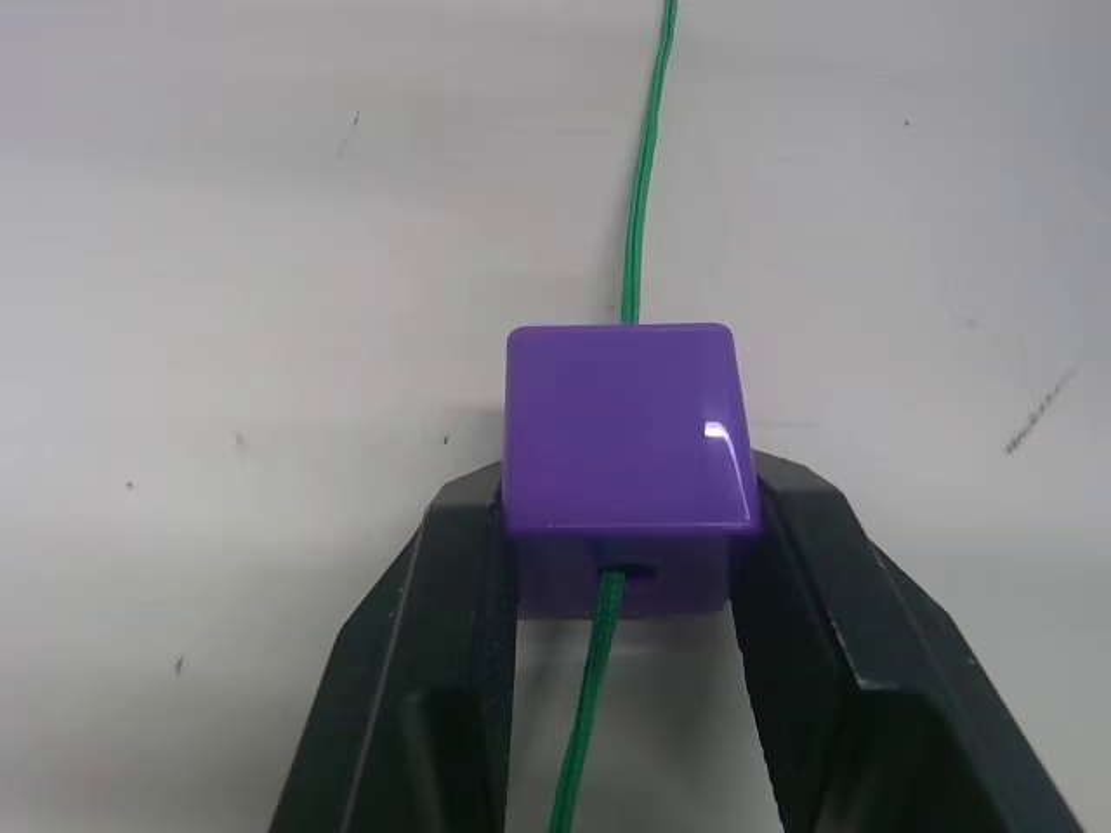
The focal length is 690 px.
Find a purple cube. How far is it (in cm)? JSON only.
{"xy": [629, 455], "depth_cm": 7.8}
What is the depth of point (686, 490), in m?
0.075
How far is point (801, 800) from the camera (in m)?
0.066
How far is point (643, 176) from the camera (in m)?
0.129
